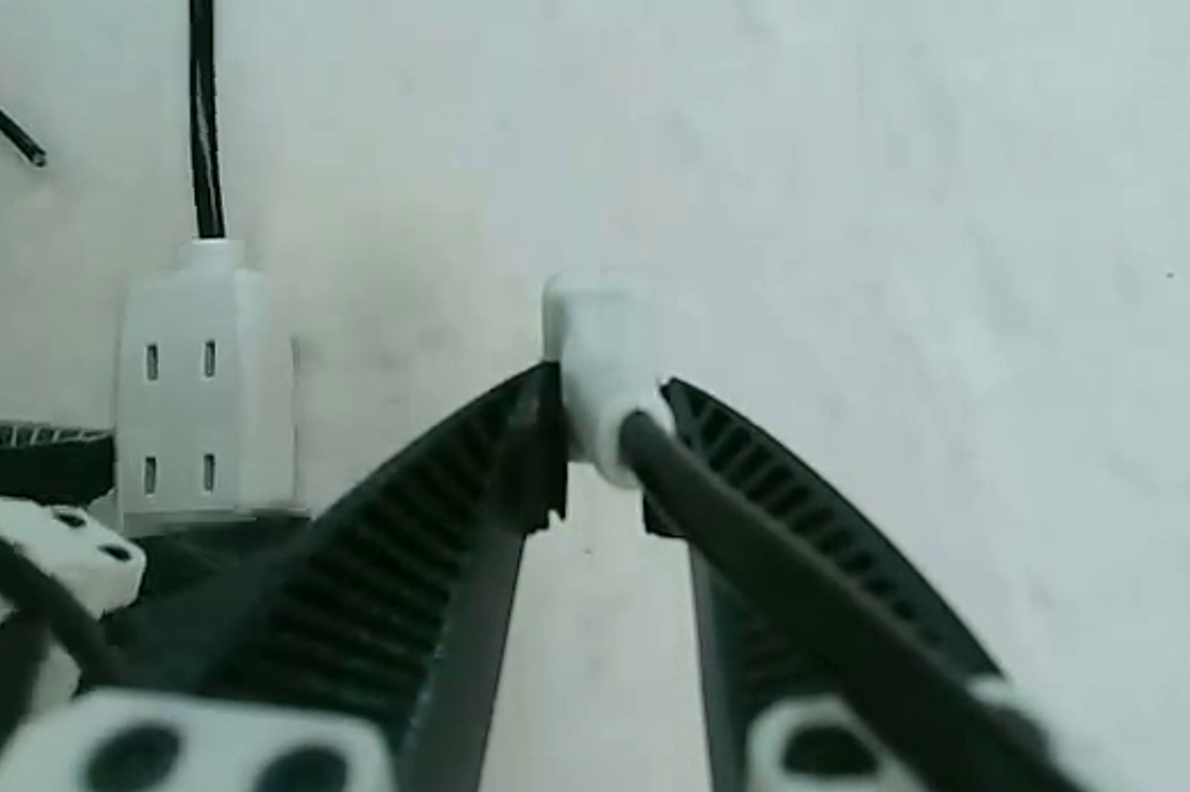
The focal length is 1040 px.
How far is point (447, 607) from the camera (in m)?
0.093
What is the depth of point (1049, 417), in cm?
20.3
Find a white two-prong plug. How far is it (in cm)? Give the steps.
Location: (598, 344)
Opposite edges: (560, 390), (659, 370)
Size in the image = sqrt((659 - 560)^2 + (390 - 370)^2) = 101 px
Actual size ≈ 1.3 cm
Depth = focal length * actual size / size in the image = 1040 * 1.3 / 101 = 13.4 cm
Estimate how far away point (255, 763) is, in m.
0.072
